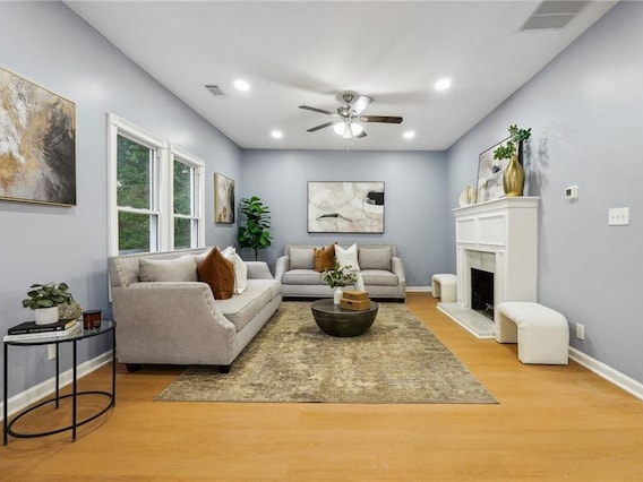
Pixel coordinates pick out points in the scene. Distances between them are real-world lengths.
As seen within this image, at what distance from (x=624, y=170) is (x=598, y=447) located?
183 cm

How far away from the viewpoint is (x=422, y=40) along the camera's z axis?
2.64 meters

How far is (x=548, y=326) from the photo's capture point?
2.60m

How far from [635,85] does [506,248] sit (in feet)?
5.29

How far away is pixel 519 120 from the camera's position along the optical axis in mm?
3497

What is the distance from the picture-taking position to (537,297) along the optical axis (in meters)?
3.18

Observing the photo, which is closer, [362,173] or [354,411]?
[354,411]

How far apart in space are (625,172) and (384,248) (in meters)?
3.77

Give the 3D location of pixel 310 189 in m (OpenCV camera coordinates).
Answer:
(-0.20, -0.99, 6.18)

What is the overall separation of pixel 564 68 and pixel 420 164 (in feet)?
11.1

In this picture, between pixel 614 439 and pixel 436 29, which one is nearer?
pixel 614 439

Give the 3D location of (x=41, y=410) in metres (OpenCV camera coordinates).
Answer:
(-1.74, 1.05, 2.07)

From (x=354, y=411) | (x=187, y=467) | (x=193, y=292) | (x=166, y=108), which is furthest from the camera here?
(x=166, y=108)

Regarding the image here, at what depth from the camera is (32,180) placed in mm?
2119

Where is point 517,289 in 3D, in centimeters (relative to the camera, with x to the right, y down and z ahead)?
(201, 49, 320)

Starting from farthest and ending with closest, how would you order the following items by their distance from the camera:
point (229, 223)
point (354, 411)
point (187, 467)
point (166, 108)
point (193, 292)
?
point (229, 223) > point (166, 108) > point (193, 292) > point (354, 411) > point (187, 467)

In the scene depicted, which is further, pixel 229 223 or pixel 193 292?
pixel 229 223

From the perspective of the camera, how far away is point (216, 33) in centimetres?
264

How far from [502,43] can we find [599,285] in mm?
2133

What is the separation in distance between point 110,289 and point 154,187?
55.6 inches

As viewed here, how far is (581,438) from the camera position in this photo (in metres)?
1.68

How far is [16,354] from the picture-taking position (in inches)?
80.7

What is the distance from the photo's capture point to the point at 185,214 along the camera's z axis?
4.40 m
